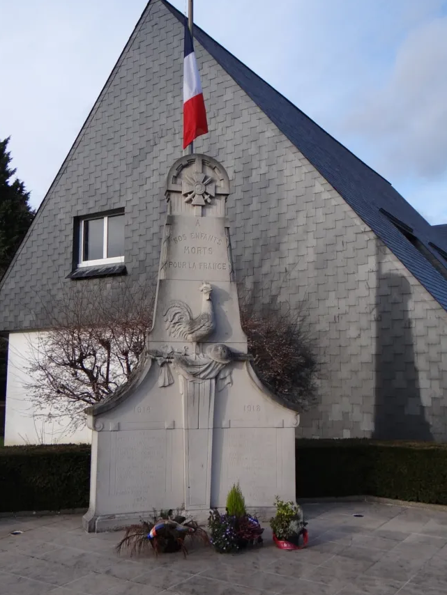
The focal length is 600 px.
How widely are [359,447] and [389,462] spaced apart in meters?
0.58

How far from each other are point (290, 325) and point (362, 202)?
481 cm

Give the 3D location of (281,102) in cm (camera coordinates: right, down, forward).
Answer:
(213, -717, 2200)

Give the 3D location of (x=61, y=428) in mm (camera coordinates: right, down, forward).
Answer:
(-5033, 4067, 18673)

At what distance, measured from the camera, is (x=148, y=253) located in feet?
58.4

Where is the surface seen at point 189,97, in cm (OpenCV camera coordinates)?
(-63, -370, 1105)

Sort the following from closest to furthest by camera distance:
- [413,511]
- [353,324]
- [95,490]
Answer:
[95,490], [413,511], [353,324]

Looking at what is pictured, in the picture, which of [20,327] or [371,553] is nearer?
[371,553]

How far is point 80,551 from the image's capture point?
7.59 meters

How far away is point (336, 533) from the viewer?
8575 millimetres

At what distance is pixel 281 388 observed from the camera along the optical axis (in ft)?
47.8

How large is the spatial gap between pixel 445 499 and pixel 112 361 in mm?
7826

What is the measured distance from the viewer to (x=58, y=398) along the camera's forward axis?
595 inches

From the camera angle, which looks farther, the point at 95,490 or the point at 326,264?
the point at 326,264

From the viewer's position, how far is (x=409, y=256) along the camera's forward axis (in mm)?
15326

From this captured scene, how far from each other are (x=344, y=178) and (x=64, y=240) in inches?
365

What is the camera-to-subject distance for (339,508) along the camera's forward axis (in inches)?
405

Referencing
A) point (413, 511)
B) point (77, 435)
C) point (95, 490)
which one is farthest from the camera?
point (77, 435)

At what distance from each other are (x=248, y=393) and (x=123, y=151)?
12346 mm

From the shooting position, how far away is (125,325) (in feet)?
43.4

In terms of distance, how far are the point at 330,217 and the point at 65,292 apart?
8644 mm

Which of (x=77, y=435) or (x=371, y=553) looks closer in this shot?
(x=371, y=553)

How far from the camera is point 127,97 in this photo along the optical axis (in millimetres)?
19387
